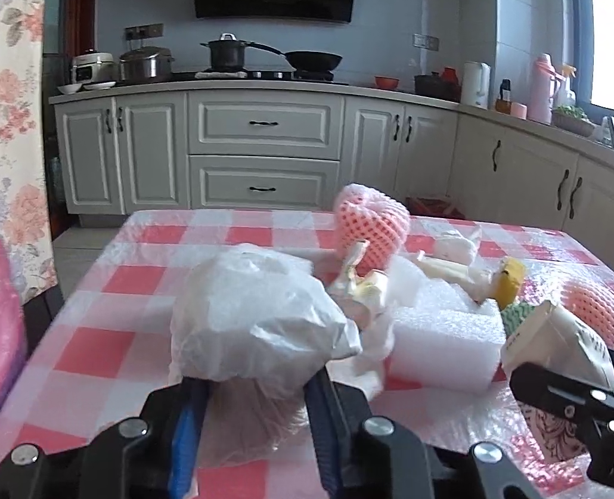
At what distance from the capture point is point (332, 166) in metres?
1.763

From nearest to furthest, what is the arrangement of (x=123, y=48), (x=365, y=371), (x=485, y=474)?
(x=485, y=474)
(x=365, y=371)
(x=123, y=48)

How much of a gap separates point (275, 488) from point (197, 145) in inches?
67.63

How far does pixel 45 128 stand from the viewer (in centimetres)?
167.3

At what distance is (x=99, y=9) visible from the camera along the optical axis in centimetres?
175.5

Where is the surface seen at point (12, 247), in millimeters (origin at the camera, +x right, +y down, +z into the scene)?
(-531, -12, 511)

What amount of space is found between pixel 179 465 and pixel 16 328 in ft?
0.890

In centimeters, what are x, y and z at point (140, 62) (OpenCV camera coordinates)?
(-82.2, -98.7, 158.9)

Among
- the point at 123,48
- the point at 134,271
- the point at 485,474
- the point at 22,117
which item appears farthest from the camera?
the point at 123,48

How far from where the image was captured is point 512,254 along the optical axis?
0.492 m

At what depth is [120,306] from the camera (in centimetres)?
30.9

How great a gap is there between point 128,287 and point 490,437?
1.151ft

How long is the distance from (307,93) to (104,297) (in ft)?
4.995

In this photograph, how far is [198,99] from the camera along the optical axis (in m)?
1.590

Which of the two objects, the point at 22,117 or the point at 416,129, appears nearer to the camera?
the point at 22,117

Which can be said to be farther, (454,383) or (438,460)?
(454,383)

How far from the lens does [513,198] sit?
1.232 meters

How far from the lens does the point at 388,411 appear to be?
0.234m

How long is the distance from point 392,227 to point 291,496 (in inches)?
10.54

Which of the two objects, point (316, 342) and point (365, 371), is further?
point (365, 371)

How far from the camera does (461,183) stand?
1.675 metres

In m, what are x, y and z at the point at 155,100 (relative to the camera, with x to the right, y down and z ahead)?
(-0.708, -0.736, 1.572)

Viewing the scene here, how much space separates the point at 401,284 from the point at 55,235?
209.1cm
